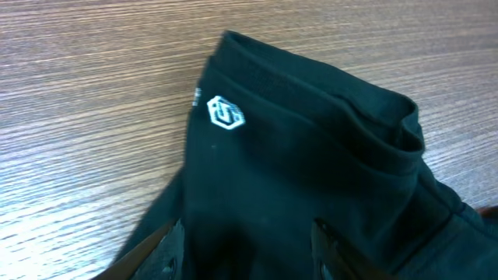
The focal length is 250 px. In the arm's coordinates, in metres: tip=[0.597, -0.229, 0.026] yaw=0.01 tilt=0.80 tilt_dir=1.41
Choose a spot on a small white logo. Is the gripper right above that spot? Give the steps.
Small white logo: at (226, 114)
Where the gripper would land: (235, 228)
Gap right in the image ~ -0.008 m
Gap up in the image ~ 0.059 m
Image right, in the arm's axes = (cos(yaw), sin(yaw)) = (cos(0.01), sin(0.01)) = (1.000, 0.010)
Image up, in the arm's axes = (-sin(yaw), cos(yaw)) = (-0.010, 1.000)
Move = gap right * image right + gap up * image up = -0.008 * (1.000, 0.010) + 0.059 * (-0.010, 1.000) = (-0.009, 0.059) m
New position = tip + move = (0.597, -0.229) + (-0.009, 0.059) = (0.588, -0.170) m
Length of the move = sqrt((-0.009)**2 + 0.059**2) = 0.060 m
Lined up (within 0.02 m)? 0.060 >= 0.02, so no
